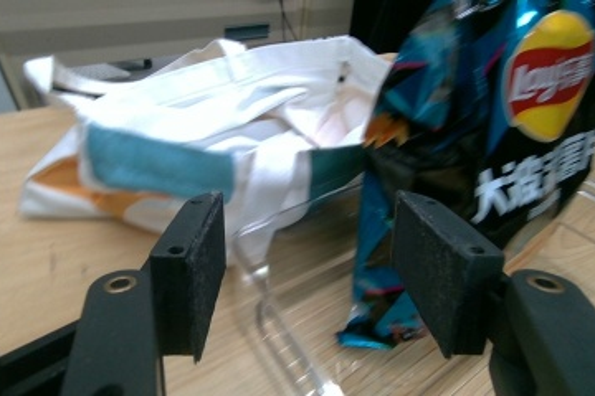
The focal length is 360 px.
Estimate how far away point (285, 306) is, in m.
0.255
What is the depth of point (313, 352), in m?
0.231
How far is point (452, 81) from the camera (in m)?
0.152
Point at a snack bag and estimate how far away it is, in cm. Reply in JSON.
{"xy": [480, 132], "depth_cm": 15.3}
